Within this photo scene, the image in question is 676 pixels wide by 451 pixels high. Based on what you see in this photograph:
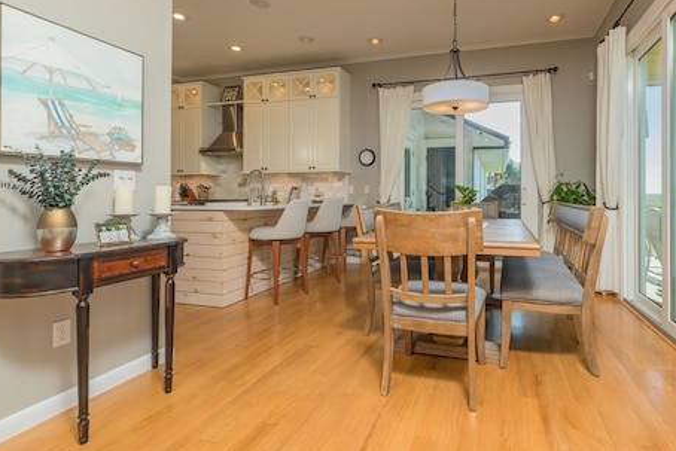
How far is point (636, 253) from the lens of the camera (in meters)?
2.95

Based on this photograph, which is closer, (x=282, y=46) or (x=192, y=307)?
(x=192, y=307)

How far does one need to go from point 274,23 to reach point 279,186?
94.0 inches

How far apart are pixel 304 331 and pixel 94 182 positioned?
1.57 metres

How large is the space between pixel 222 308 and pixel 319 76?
323 cm

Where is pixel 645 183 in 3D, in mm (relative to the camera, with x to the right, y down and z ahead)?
(2600, -347, 2768)

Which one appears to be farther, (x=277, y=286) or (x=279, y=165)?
(x=279, y=165)

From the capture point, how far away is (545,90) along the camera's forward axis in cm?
399

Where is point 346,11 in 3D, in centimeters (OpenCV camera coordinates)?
(10, -223, 366)

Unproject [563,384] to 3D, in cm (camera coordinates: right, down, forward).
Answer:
(116, 80, 182)

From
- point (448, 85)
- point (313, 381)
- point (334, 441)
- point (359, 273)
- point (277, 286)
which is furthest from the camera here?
point (359, 273)

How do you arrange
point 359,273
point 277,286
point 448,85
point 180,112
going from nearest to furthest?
point 448,85, point 277,286, point 359,273, point 180,112

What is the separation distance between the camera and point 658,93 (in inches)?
94.2

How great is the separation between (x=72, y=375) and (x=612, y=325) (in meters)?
3.29

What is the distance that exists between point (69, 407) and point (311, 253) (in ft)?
10.7

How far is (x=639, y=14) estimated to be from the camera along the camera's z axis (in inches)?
100

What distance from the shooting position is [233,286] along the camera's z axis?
355 cm

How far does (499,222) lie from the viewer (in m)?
2.87

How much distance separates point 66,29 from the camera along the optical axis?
1751 millimetres

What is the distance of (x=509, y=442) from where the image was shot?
145 cm

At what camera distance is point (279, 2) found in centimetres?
356

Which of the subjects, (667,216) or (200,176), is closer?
(667,216)

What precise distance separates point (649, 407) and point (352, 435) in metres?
1.35
